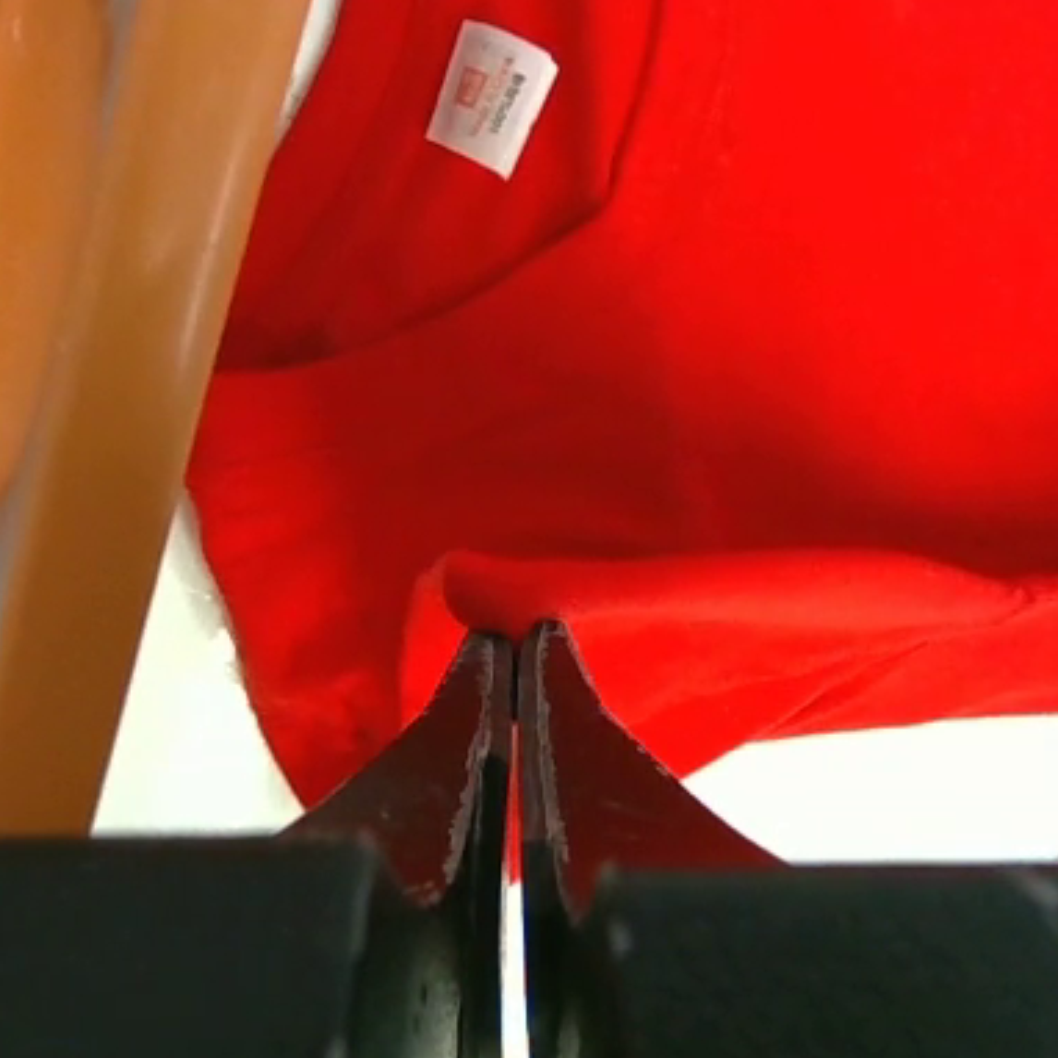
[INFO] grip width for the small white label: 21 millimeters
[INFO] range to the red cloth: 310 millimeters
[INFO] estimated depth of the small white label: 219 millimeters
